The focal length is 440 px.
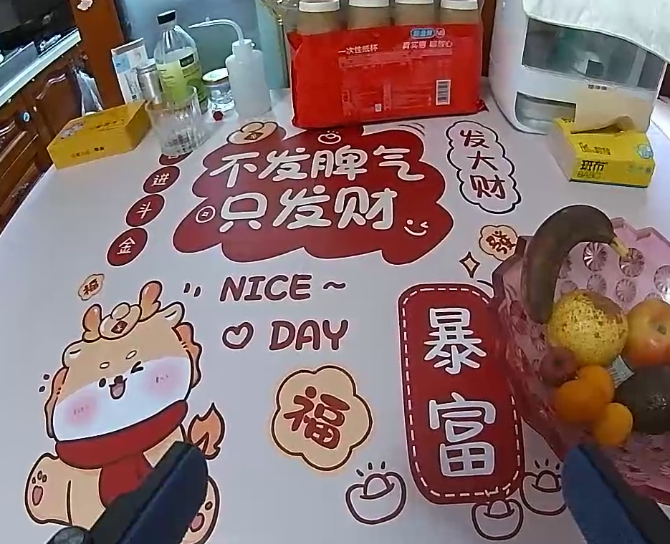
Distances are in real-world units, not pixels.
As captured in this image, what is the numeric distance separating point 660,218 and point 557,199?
155 mm

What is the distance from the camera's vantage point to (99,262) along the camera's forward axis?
19.52 inches

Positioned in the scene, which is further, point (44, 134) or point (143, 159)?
point (44, 134)

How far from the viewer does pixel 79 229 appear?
1.800ft

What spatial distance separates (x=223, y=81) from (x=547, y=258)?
592mm

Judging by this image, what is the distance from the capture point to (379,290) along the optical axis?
0.423m

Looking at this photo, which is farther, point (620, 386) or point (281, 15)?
point (281, 15)

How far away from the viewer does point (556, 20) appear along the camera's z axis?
0.436 meters

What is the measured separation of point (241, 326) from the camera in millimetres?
409

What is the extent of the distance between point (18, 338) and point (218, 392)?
293 mm

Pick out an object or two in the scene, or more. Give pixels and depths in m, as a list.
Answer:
- avocado (655, 398): 0.264 m
- yellow pear (587, 326): 0.301 m
- red apple (655, 330): 0.301 m
- dark banana (554, 255): 0.330 m
- small yellow box (96, 140): 0.659 m
- yellow tissue box (605, 154): 0.488 m

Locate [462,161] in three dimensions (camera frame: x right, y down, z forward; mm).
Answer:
(167, -151, 562)

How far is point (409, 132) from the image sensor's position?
24.31 inches

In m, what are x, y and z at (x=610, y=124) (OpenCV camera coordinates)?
(0.367, -0.216, 0.494)

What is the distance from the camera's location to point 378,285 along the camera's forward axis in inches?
16.83

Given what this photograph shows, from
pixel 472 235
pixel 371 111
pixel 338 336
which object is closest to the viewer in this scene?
pixel 338 336

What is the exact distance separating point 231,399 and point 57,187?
54.4cm

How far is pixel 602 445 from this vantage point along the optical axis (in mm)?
263
